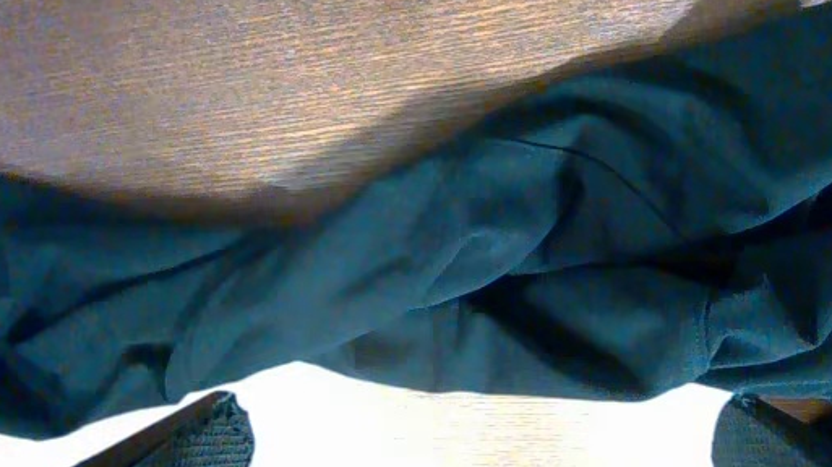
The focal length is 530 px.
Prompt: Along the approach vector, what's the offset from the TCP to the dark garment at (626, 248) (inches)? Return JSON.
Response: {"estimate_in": 3.7}

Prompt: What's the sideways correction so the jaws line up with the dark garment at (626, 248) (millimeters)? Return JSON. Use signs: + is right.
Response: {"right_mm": 51}

